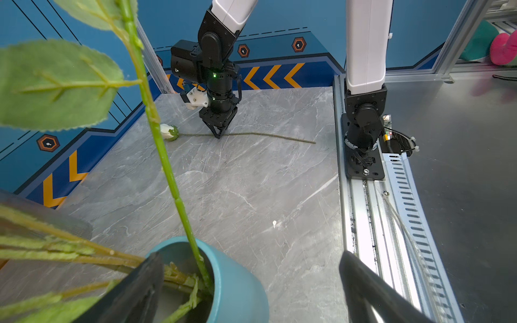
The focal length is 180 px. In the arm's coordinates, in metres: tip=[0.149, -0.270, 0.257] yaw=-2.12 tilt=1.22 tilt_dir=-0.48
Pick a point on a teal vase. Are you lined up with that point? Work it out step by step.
Teal vase: pixel (237, 285)
Spot straight below the gripper: (281, 312)
Gap right in the picture ≈ -0.024 m
Gap up in the picture ≈ 0.003 m
Picture right, in the arm's axes = (cos(yaw), sin(yaw)) = (cos(-2.12), sin(-2.12)) = (-0.522, -0.853)
Picture up, in the arm's axes = (-sin(yaw), cos(yaw)) = (0.853, -0.522)
Move = gap right * picture right + gap up * picture up = -0.024 * (-0.522, -0.853) + 0.003 * (0.853, -0.522) = (0.015, 0.019) m
Target = tip + move = (0.149, -0.270) + (0.015, 0.019) = (0.164, -0.251) m
Distance to move = sqrt(0.015^2 + 0.019^2) = 0.024 m
Lined up (within 0.02 m)? 0.024 >= 0.02, so no
